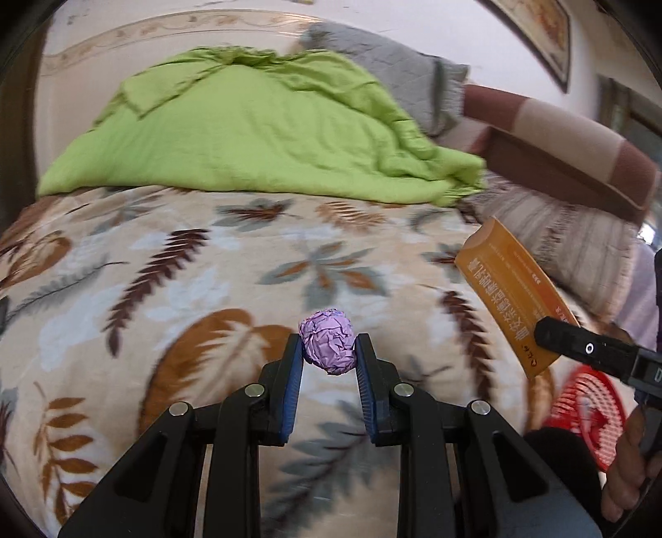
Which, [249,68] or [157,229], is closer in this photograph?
[157,229]

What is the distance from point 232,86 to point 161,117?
0.661 feet

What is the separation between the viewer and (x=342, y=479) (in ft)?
0.43

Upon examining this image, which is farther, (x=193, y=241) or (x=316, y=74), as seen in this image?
(x=316, y=74)

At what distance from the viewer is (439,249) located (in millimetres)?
443

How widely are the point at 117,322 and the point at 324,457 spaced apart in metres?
0.21

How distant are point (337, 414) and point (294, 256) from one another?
0.698 feet

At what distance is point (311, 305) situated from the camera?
265mm

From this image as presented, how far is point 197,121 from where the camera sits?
435 millimetres

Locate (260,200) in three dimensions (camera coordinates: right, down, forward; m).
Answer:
(-0.133, -0.146, 0.466)

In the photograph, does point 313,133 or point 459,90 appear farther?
point 459,90

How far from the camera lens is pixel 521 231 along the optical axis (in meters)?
0.53

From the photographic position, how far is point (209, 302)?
0.773ft

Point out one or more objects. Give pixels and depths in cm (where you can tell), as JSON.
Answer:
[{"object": "rumpled green quilt", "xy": [248, 136], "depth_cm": 49.7}, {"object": "red slotted basket", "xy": [588, 418]}, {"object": "crumpled purple paper ball", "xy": [328, 348], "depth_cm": 10.8}, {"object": "grey pillow", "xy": [397, 78], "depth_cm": 68.5}, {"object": "leaf-patterned blanket", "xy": [174, 289], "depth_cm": 23.5}]

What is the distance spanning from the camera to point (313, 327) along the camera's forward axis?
114mm

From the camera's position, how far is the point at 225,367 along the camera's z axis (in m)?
0.18

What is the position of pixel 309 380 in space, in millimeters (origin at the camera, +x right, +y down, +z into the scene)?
(-16, 83, 189)

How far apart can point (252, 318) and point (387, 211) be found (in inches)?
16.22
